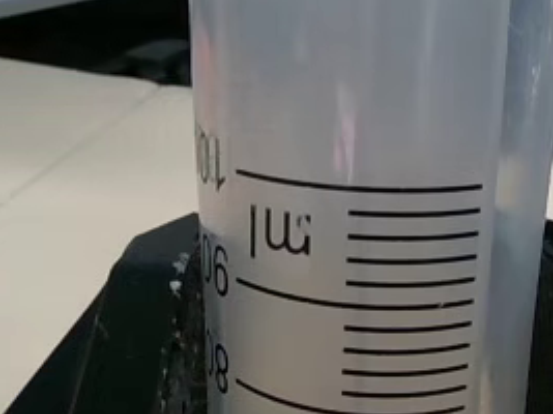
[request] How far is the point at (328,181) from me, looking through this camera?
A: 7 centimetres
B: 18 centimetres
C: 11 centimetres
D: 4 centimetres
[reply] A
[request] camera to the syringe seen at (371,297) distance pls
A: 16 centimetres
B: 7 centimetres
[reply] B
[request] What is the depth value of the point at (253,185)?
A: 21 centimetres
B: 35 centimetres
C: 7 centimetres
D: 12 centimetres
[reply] C
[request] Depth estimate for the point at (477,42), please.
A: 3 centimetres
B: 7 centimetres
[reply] B
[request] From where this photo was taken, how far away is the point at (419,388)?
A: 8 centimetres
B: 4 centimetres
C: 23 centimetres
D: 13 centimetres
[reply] A
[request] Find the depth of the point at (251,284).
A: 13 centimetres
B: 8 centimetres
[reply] B
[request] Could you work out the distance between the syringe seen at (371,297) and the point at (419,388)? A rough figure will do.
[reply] 1 centimetre
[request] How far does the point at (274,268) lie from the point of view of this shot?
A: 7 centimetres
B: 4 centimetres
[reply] A
